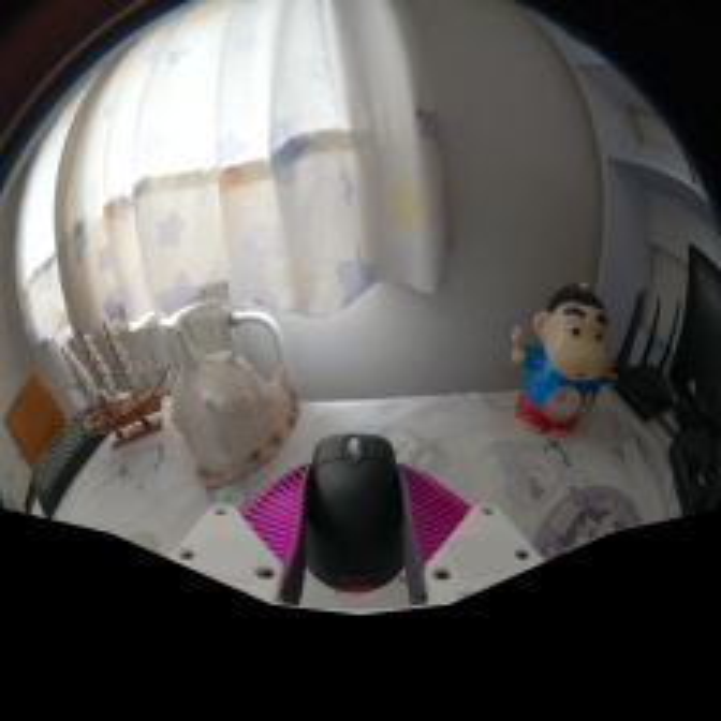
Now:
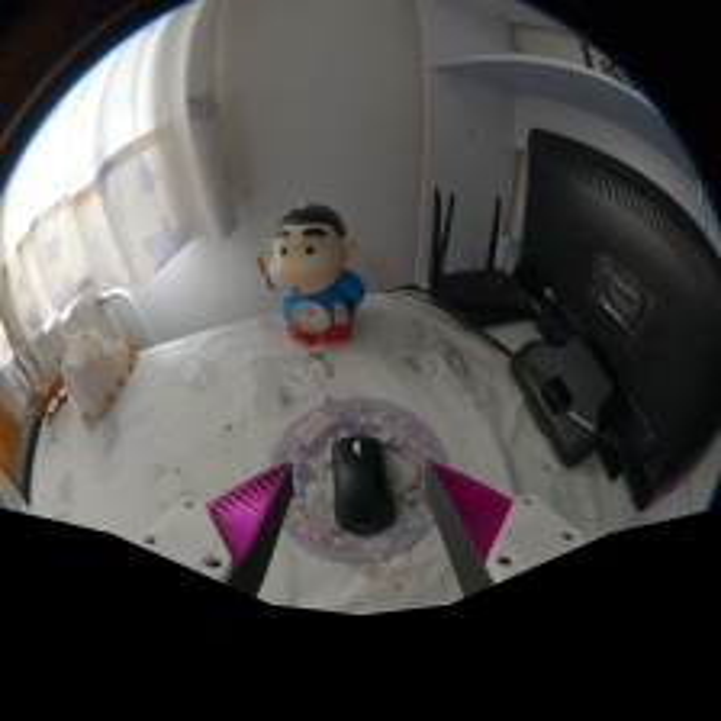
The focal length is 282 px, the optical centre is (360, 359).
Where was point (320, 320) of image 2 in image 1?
[565, 407]
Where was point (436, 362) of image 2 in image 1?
[632, 450]
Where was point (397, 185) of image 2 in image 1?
[580, 272]
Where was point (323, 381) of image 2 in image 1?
[563, 471]
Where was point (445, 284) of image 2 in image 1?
[626, 377]
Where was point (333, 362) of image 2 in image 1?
[567, 451]
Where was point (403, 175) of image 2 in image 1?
[585, 263]
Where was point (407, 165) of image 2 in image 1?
[588, 253]
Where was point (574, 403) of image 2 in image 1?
out of view
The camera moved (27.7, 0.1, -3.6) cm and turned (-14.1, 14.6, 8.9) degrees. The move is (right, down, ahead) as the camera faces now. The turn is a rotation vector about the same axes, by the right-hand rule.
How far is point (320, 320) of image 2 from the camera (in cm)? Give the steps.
Match in image 1: (565, 407)
Lens distortion: too large to triangulate
Depth by eye ≈ 42.4 cm
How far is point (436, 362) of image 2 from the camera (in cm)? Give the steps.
Match in image 1: (632, 450)
Lens distortion: too large to triangulate
Depth by eye ≈ 44.7 cm
